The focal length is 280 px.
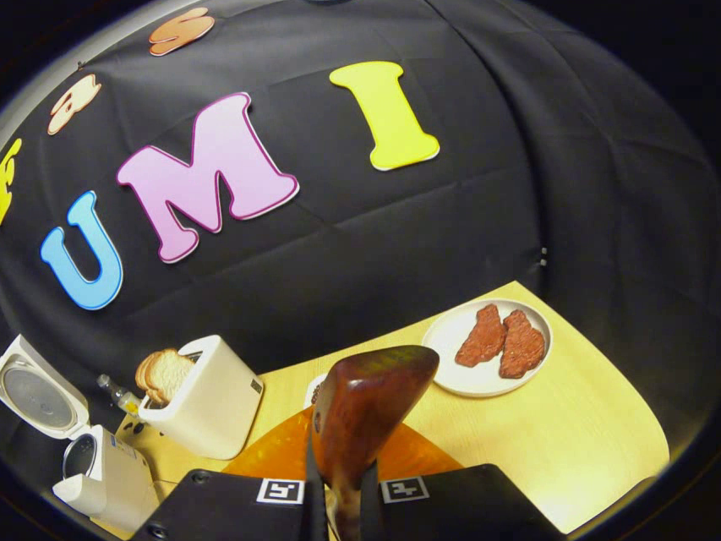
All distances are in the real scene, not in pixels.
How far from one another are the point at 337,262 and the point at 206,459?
0.537 m

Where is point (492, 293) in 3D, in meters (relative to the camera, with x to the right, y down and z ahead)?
(0.271, 0.049, 0.505)

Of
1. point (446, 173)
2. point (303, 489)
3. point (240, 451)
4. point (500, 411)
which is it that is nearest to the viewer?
point (303, 489)

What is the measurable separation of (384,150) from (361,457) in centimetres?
58.1

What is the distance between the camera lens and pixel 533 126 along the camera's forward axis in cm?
49.6

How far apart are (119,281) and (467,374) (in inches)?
30.91

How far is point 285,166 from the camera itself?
0.494 metres

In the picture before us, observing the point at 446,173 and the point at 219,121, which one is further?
the point at 446,173

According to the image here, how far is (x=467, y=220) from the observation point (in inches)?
24.08

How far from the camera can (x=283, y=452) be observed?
0.079 meters

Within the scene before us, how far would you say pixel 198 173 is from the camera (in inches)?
17.91

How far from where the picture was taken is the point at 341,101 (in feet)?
1.548

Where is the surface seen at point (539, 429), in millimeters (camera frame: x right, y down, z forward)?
(220, 205, 211)

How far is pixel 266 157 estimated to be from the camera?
48.1 centimetres

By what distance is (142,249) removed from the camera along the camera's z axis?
0.474m

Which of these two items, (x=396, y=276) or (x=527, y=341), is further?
(x=396, y=276)

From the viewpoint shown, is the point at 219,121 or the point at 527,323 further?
the point at 219,121

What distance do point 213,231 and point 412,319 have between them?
524mm

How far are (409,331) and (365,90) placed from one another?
58.7 cm

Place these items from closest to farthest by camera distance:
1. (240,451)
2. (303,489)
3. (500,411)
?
(303,489), (500,411), (240,451)

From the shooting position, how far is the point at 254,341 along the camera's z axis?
1.967 feet

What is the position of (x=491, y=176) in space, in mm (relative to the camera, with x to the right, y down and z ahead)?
(332, -272, 585)

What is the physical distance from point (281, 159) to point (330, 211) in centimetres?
16.1
